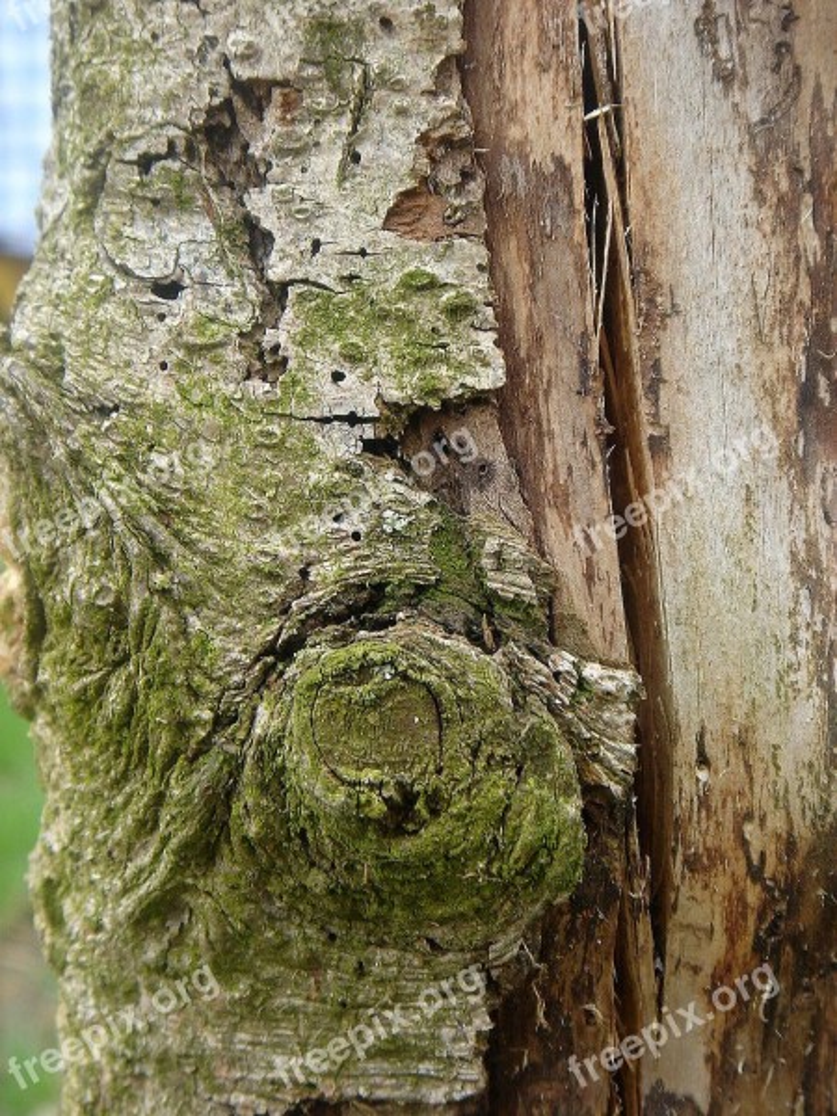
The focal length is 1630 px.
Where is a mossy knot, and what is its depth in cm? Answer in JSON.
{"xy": [426, 791], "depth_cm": 27.0}
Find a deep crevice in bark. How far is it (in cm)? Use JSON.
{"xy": [631, 458], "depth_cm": 30.4}
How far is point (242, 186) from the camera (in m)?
0.306
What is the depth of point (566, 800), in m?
0.276
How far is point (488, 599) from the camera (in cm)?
29.1
